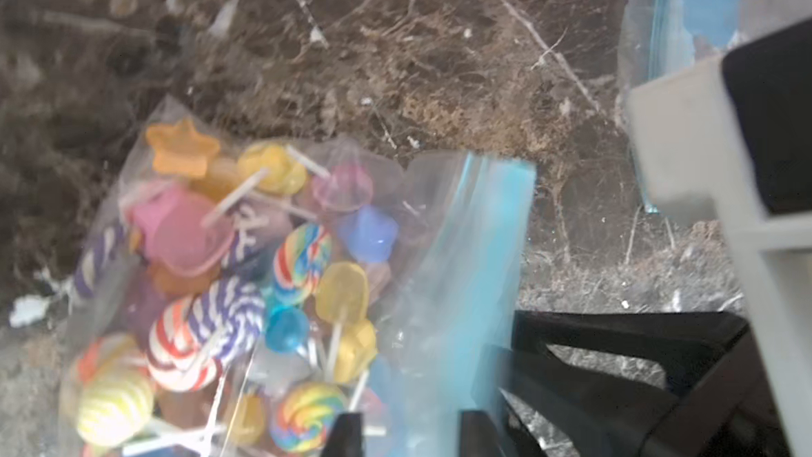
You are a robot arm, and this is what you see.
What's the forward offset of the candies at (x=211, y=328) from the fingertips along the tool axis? 1.9 inches
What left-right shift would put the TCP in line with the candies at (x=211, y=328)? 2.4 inches to the left
